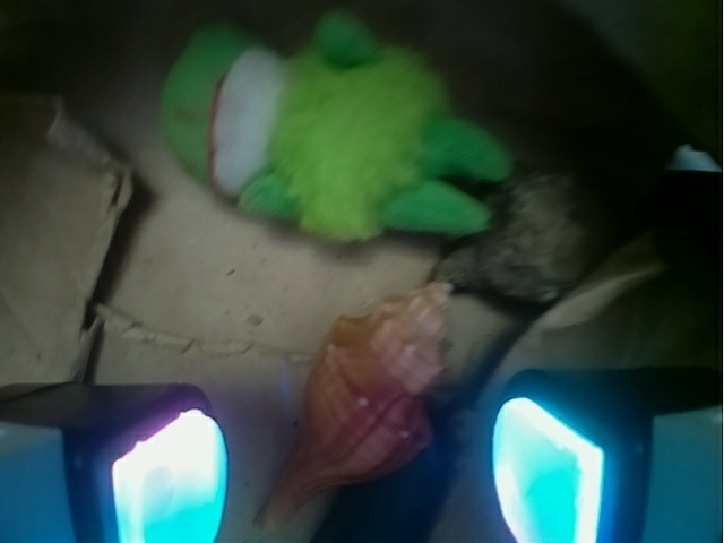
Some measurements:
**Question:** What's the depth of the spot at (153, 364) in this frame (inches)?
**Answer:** About 4.0 inches.

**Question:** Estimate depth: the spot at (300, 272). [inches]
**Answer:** About 4.1 inches.

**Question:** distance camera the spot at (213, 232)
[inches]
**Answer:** About 4.0 inches.

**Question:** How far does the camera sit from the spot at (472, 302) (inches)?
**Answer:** About 4.1 inches.

